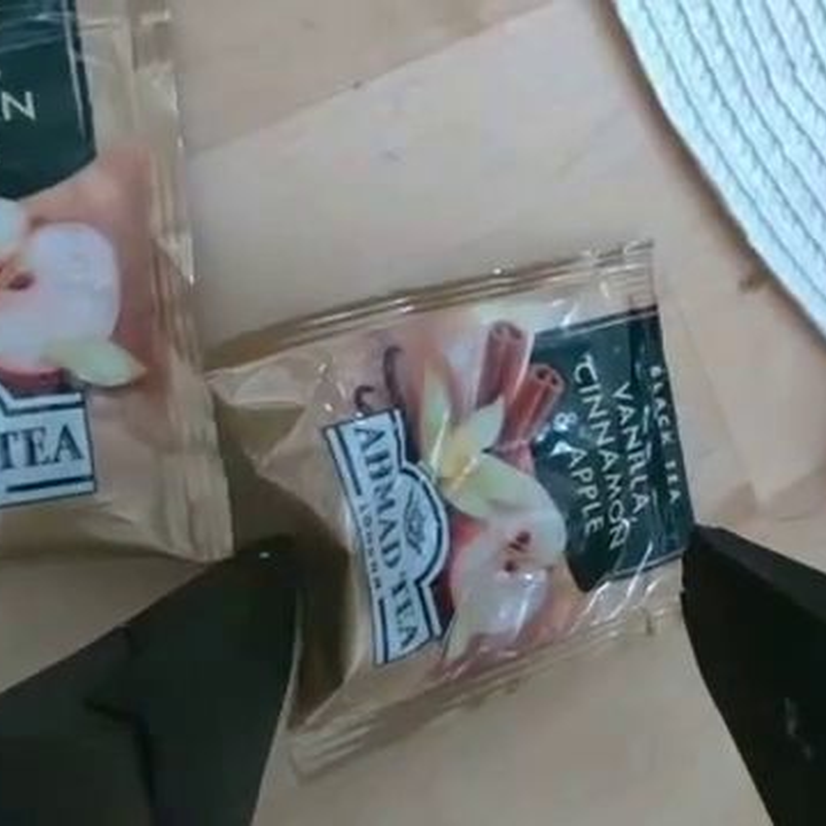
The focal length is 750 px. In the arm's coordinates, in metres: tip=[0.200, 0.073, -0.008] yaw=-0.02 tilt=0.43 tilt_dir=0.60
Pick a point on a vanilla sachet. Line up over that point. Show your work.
Vanilla sachet: at (503, 496)
Spot straight below the gripper: (480, 552)
Gap right in the picture: about 0.000 m
Gap up in the picture: about 0.009 m
Picture right, in the arm's axes = (cos(yaw), sin(yaw)) = (cos(-0.02), sin(-0.02)) = (1.000, -0.020)
Picture up, in the arm's axes = (-sin(yaw), cos(yaw)) = (0.020, 1.000)
Move = gap right * picture right + gap up * picture up = 0.000 * (1.000, -0.020) + 0.009 * (0.020, 1.000) = (0.000, 0.009) m
New position = tip + move = (0.200, 0.073) + (0.000, 0.009) = (0.200, 0.082) m
Distance to move = sqrt(0.000^2 + 0.009^2) = 0.009 m
Lined up already (within 0.02 m)? 0.009 < 0.02, so yes
